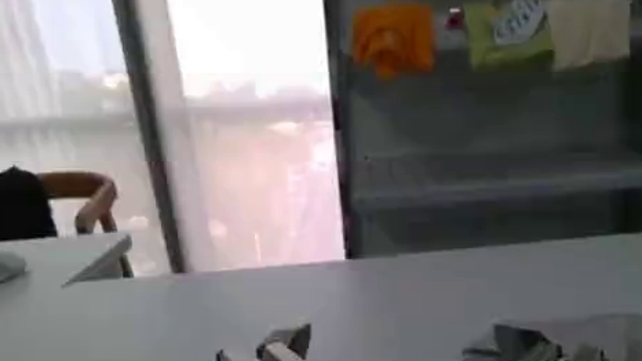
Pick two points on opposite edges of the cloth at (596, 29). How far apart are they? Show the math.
Physical size ≈ 18.8 cm
Edges: (551, 35), (629, 25)
Size in the image = sqrt((629 - 551)^2 + (35 - 25)^2) = 79 px
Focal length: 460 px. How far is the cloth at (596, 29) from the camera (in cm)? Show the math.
Distance from the camera = focal length * physical size / size in the image = 460 * 18.8 / 79 = 109.5 cm
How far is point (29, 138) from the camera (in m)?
1.670
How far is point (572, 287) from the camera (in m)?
0.478
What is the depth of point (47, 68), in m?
1.599
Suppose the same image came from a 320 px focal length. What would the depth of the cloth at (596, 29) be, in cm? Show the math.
Distance from the camera = focal length * physical size / size in the image = 320 * 18.8 / 79 = 76.2 cm
